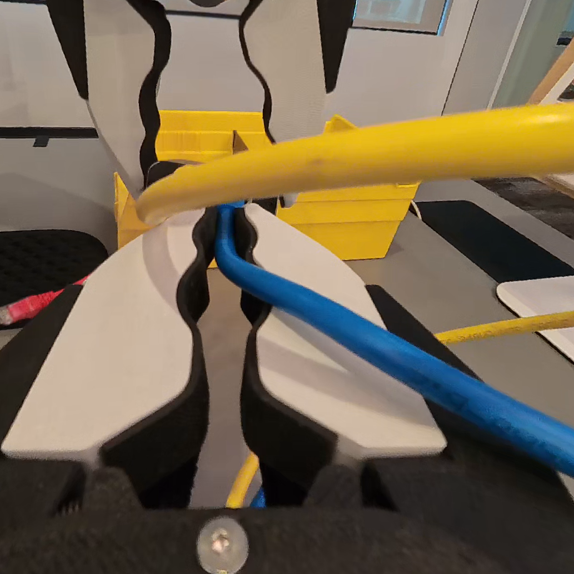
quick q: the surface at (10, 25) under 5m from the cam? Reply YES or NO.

YES

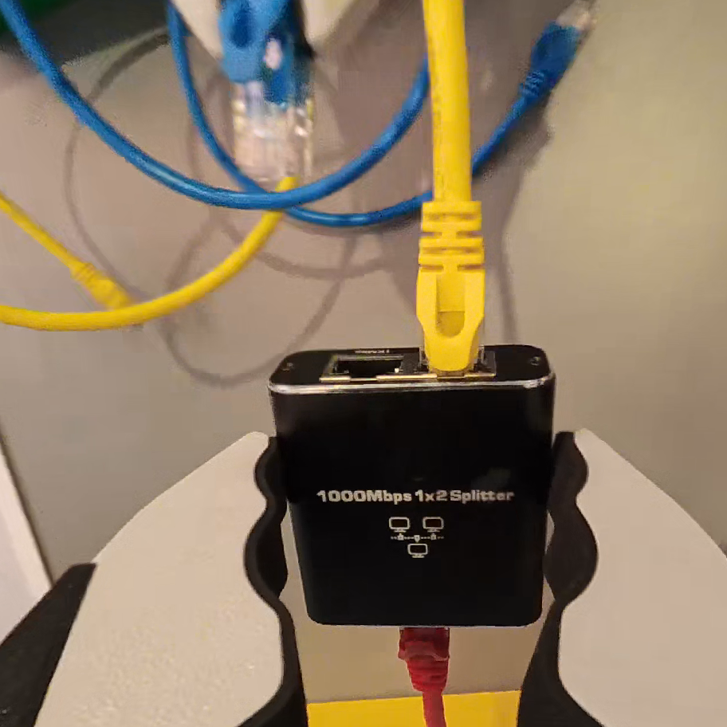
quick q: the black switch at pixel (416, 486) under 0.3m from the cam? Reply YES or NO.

YES

